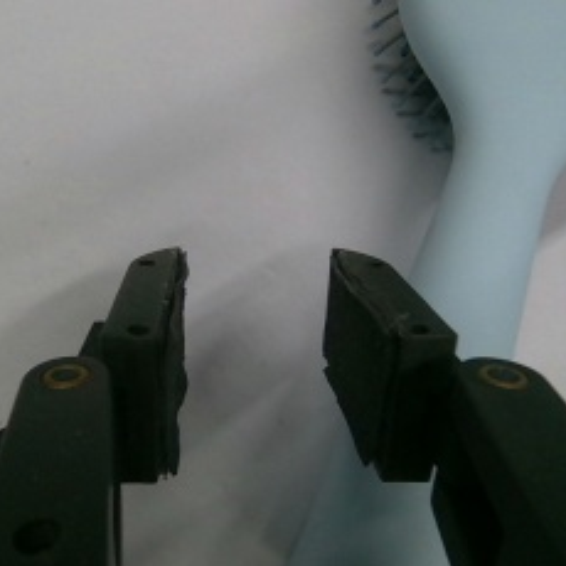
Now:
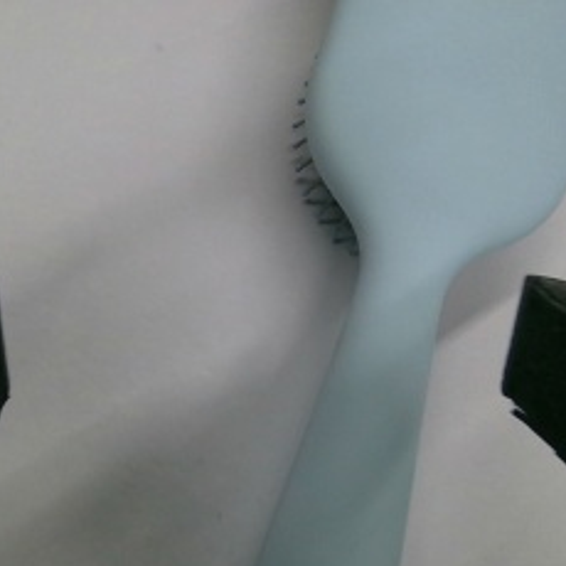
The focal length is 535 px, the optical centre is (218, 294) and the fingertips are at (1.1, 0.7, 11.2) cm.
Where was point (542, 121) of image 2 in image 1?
out of view
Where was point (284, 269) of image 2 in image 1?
[358, 164]
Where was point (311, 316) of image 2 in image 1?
[390, 212]
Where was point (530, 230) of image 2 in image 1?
out of view
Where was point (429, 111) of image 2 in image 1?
out of view
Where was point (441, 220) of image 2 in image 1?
[555, 99]
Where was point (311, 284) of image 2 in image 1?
[389, 180]
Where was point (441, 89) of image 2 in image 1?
out of view
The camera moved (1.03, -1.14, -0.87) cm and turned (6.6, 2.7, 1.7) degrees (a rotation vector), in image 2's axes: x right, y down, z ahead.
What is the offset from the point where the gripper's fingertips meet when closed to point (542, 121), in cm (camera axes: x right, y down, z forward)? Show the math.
Same point in image 1: out of view, so can't triangulate
Estimated depth ≈ 13.0 cm
Right of the camera = (x - centre x) · depth / focal length = (542 - 218) · 13.0 / 535 = 7.9 cm
Down from the camera = (y - centre y) · depth / focal length = (121 - 294) · 13.0 / 535 = -4.2 cm
From the fingertips = (right, down, depth) - fingertips = (7.9, -4.2, 13.0) - (1.1, 0.7, 11.2) = (6.8, -4.9, 1.8) cm
Between the fingers? no
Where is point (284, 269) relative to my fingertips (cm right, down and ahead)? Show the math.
Same point in image 1: (358, 164)
Lens distortion: small
Corrected for the turn = (358, 164) rotated by (-6.6, -2.7, -1.7) degrees = (326, 225)
Disparity in y = 225 - 269 = -44 px
Pixels from centre = 225 - 294 = -69 px
Depth = (focal length · move down - pixels from centre · move ahead) / disparity = (535 · (-1.14) - (-69) · (-0.87)) / (-44) = (-609.9 - 60.03) / (-44) = -669.93 / (-44) = 15.2 cm
Right of the camera = (x - centre x) · depth / focal length = (284 - 218) · 15.2 / 535 = 1.9 cm
Down from the camera = (y - centre y) · depth / focal length = (269 - 294) · 15.2 / 535 = -0.7 cm
From the fingertips = (right, down, depth) - fingertips = (1.9, -0.7, 15.2) - (1.1, 0.7, 11.2) = (0.8, -1.4, 4.0) cm
Between the fingers? no
